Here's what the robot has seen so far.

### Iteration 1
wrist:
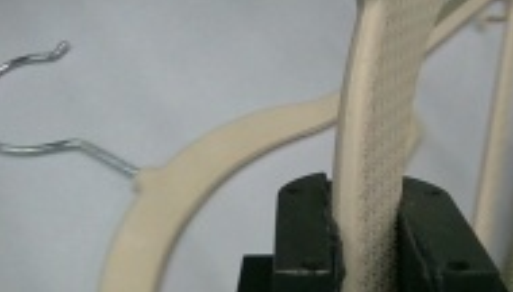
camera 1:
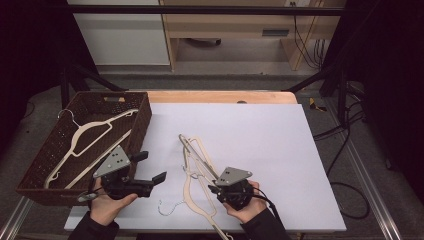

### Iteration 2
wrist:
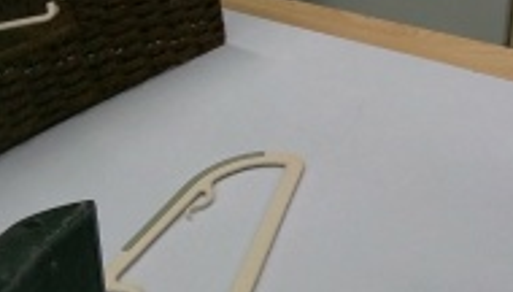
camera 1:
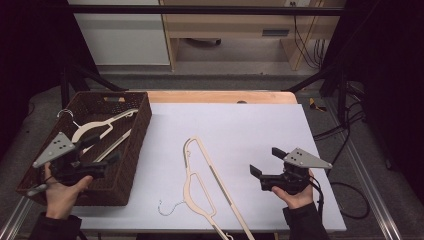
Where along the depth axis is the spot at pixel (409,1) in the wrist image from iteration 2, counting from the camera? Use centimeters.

161.1 centimetres.

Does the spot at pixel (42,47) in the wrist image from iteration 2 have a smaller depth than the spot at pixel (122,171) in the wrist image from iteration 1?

No.

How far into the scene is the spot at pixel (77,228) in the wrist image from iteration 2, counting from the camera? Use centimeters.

8.7 centimetres.

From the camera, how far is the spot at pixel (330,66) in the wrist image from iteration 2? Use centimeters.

51.4 centimetres.

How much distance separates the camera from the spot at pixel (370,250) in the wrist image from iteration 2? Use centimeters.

32.3 centimetres.

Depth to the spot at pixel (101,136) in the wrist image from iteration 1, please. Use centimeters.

21.7 centimetres.

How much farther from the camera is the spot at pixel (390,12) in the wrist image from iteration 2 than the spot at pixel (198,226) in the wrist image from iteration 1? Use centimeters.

146.9 centimetres.

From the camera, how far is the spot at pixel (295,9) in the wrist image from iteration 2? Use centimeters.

68.1 centimetres.

